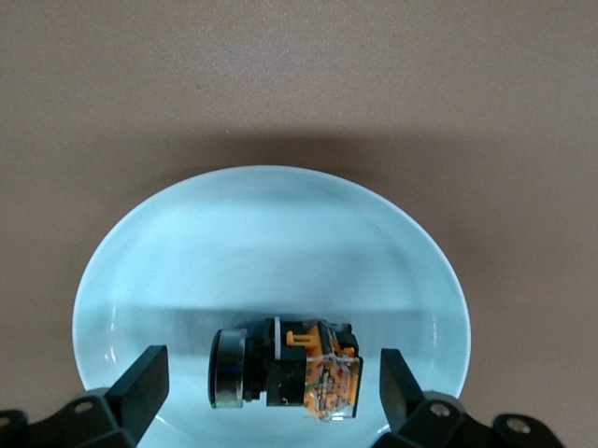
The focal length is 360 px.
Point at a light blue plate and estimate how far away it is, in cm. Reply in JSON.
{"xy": [235, 246], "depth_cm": 17.3}
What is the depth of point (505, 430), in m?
0.095
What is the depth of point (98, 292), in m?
0.166
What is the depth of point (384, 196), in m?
0.167
